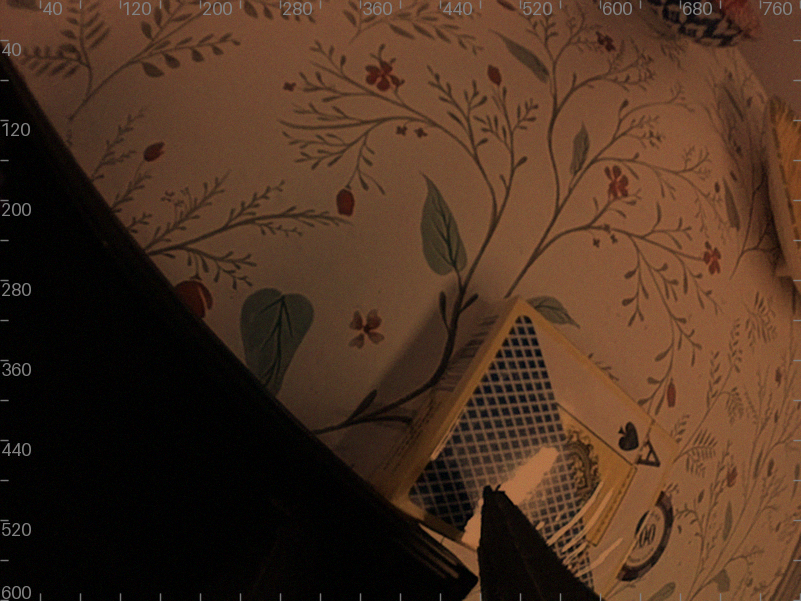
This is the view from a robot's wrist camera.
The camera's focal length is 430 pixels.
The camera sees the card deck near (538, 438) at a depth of 4.2 inches.
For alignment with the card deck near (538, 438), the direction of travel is right.
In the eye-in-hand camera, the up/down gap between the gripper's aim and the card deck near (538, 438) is 0.2 inches up.
